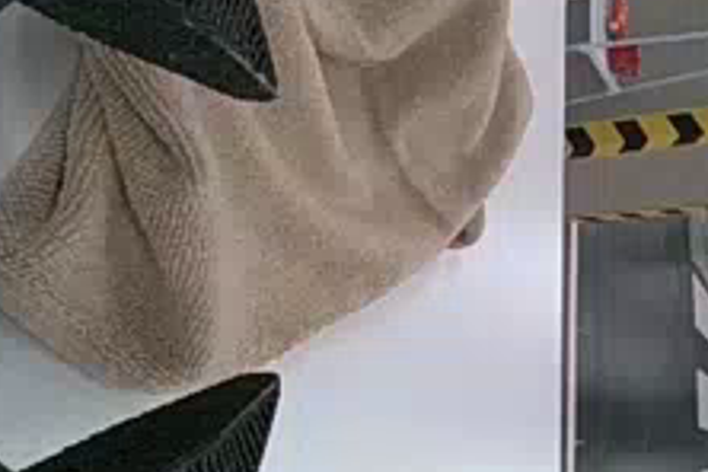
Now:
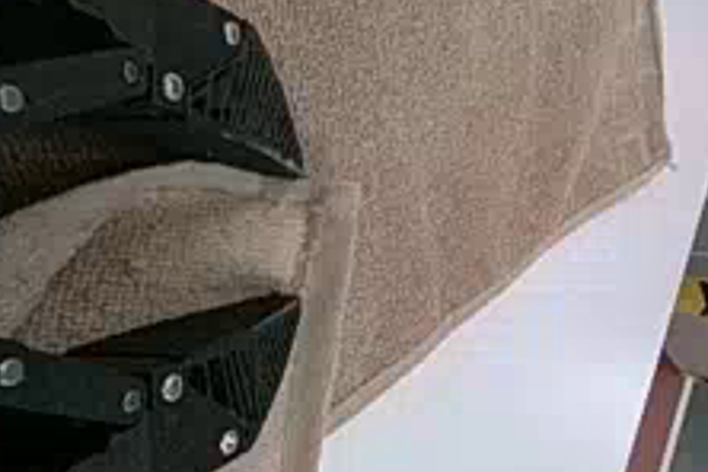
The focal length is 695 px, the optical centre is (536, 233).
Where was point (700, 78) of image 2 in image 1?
out of view
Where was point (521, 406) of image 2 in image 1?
hidden
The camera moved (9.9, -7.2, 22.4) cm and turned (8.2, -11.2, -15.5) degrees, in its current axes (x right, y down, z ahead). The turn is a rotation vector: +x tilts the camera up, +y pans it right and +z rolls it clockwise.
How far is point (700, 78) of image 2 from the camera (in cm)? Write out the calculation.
In image 1: out of view, so can't triangulate
Depth ≈ 50.7 cm
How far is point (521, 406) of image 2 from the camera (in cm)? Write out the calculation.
In image 1: hidden, so can't triangulate
Depth ≈ 34.3 cm
